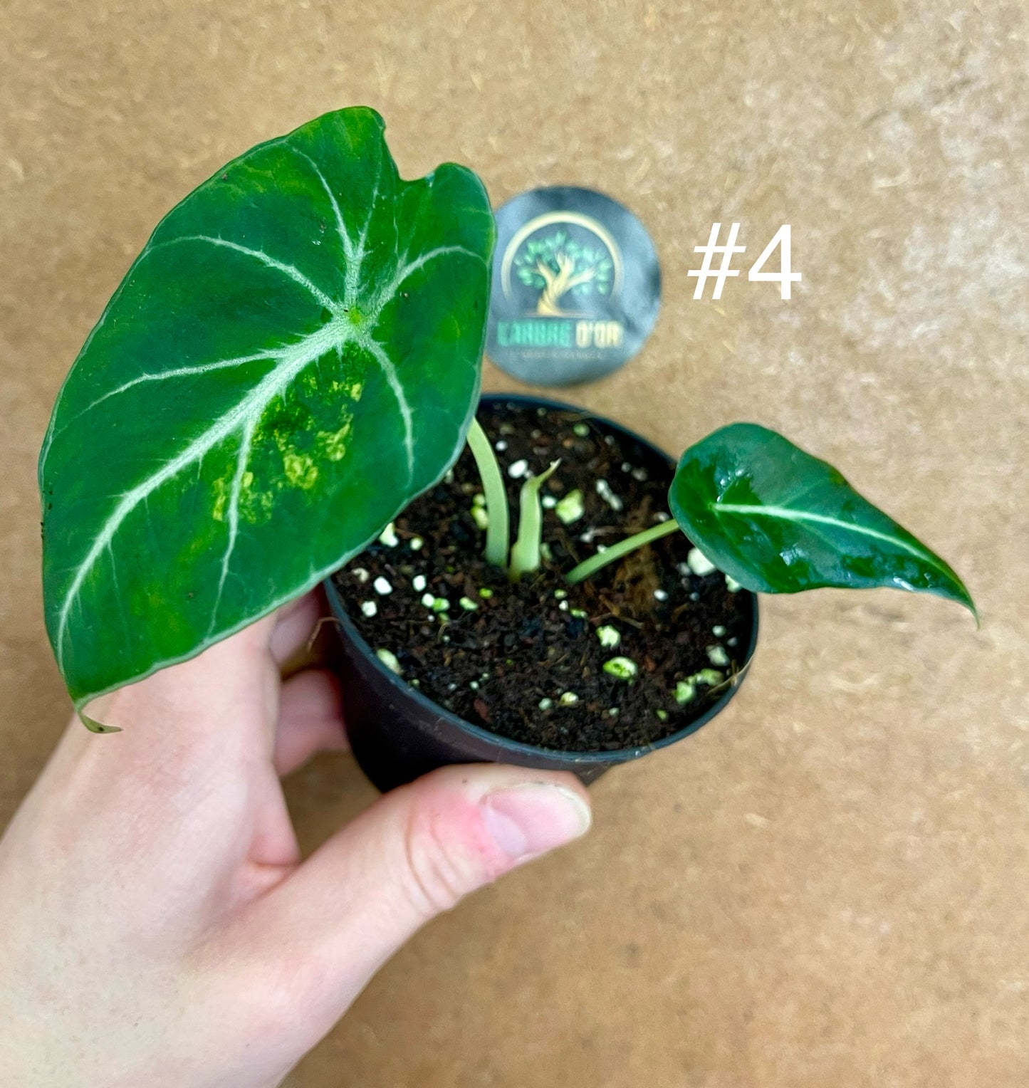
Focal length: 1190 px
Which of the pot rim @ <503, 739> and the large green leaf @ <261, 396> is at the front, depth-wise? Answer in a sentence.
It looks like the large green leaf is nearer.
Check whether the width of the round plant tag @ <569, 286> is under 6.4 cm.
yes
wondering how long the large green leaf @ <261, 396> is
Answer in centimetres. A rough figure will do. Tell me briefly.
About 9 cm.
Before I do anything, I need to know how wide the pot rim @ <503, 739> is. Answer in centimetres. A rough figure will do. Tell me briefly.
Looks like 7 cm.
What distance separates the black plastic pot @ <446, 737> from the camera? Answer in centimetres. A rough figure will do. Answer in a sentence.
The black plastic pot @ <446, 737> sits about 22 cm away.
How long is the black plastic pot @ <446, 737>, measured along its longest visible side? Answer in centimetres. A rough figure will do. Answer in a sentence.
I'd say 8 cm.
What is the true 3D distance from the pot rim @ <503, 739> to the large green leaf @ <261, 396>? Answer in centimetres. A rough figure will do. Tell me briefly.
Straight line: 8 cm.
